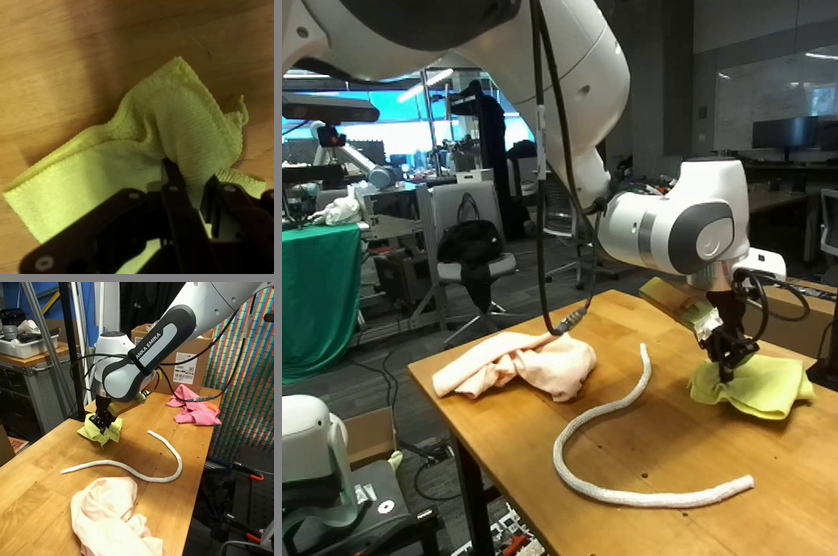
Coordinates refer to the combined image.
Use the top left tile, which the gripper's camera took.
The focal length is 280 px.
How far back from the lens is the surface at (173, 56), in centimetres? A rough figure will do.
18cm.

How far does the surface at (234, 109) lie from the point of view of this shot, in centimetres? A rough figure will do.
19cm.

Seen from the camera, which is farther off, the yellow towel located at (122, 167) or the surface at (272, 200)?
The yellow towel located at (122, 167).

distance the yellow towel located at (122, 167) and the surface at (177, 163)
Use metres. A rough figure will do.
0.04m.

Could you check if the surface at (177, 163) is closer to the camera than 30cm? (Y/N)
Y.

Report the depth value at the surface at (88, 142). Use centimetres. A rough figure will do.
18cm.

